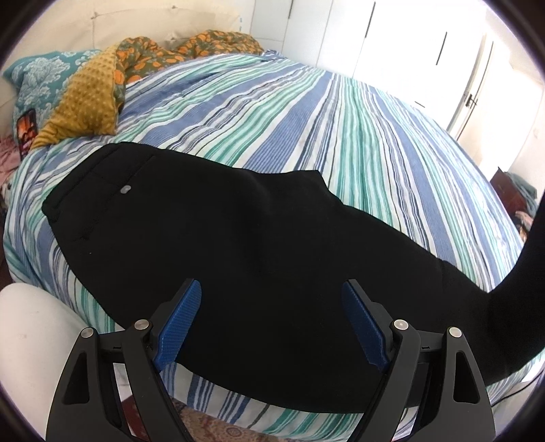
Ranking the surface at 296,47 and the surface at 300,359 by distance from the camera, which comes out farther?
the surface at 296,47
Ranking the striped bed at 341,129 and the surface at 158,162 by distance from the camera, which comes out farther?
the striped bed at 341,129
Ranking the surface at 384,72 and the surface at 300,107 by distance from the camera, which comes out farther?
the surface at 384,72
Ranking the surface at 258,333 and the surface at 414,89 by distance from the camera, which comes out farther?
the surface at 414,89
